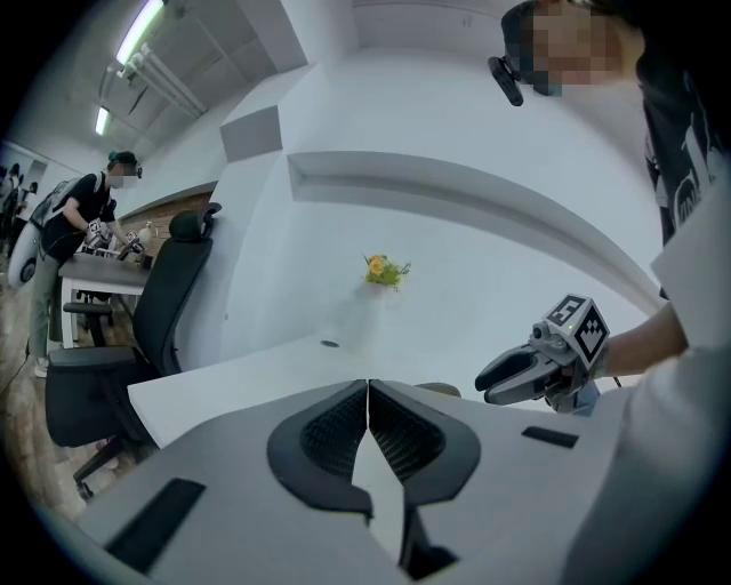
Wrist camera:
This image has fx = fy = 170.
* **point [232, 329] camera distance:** 23.0 in.
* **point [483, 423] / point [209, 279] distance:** 34.9 in.
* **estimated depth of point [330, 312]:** 27.1 in.
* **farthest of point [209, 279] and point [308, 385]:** Point [209, 279].
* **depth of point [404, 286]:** 25.8 in.
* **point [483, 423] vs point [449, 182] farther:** Point [449, 182].
